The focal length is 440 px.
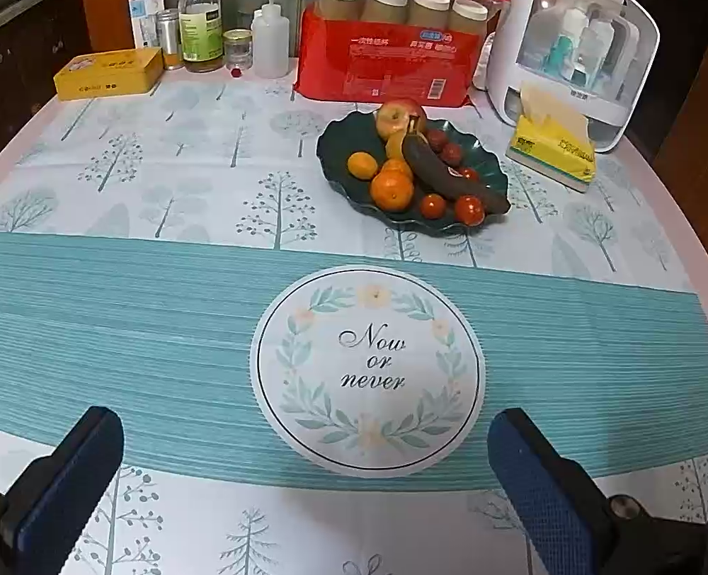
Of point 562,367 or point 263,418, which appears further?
point 562,367

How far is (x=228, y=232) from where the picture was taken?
1.429 ft

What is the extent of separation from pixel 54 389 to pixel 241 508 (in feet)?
0.62

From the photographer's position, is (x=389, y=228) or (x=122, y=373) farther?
(x=389, y=228)

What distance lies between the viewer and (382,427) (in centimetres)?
33.1

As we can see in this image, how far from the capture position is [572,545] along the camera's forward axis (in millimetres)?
67

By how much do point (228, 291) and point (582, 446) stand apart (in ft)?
1.18

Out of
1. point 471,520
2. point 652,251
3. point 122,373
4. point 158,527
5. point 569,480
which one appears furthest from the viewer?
point 652,251

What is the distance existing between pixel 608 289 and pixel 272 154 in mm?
453

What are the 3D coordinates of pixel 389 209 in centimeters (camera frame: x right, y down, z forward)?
(3.9, -8.3, 46.3)

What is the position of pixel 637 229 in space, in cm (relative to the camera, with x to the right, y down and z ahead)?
(43.5, -8.6, 55.8)

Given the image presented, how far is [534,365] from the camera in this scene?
388mm

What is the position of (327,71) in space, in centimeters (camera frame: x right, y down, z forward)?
(-3.2, -31.8, 58.5)

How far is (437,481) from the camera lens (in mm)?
308

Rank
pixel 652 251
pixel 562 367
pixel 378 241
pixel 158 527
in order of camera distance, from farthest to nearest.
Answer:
pixel 652 251 → pixel 378 241 → pixel 562 367 → pixel 158 527

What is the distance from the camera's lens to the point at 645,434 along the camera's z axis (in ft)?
1.16

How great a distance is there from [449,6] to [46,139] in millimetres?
635

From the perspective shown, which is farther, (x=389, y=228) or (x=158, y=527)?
(x=389, y=228)

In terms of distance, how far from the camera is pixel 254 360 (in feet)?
1.15

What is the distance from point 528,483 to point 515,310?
0.36 metres

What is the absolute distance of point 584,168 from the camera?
55.7 centimetres

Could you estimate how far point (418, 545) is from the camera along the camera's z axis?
27.5 centimetres

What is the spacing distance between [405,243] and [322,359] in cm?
16.6
